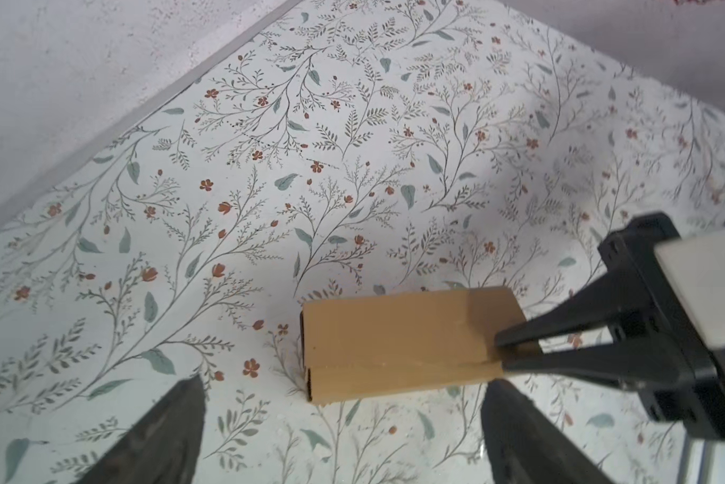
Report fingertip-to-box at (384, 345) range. 13.9cm
